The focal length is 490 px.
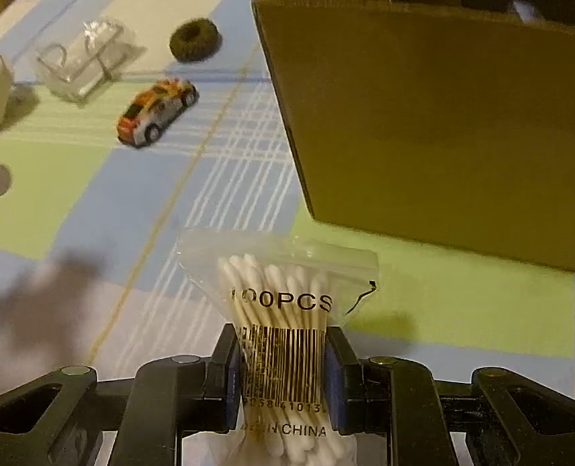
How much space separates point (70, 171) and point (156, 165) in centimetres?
6.8

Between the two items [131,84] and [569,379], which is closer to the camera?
[569,379]

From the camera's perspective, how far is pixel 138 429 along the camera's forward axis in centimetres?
7.0

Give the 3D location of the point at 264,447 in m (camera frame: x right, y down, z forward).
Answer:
(-0.006, 0.056, 0.123)

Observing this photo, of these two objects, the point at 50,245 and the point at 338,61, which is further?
the point at 50,245

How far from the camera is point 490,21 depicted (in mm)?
128

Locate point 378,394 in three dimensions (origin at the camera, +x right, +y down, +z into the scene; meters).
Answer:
(0.017, 0.031, 0.092)

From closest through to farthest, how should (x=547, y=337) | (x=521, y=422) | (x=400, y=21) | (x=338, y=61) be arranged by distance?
1. (x=521, y=422)
2. (x=400, y=21)
3. (x=338, y=61)
4. (x=547, y=337)

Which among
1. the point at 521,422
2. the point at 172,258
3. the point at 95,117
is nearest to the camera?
the point at 521,422

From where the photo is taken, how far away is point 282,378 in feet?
0.40

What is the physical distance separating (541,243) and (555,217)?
0.02 m

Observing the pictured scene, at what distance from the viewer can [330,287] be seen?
136 mm

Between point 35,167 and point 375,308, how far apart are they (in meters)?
0.26

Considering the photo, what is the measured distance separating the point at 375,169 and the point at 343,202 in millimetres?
32

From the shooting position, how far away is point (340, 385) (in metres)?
0.10

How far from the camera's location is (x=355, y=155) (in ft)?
0.66

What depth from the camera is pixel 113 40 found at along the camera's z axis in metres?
0.37

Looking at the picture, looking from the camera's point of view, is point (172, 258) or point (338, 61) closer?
point (338, 61)

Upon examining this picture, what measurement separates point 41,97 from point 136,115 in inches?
5.60

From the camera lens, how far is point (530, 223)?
19.1cm

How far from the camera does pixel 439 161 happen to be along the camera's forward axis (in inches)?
7.25

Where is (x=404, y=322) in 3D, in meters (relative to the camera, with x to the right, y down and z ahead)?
(0.050, 0.039, 0.211)

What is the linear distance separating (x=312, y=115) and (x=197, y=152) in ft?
0.41
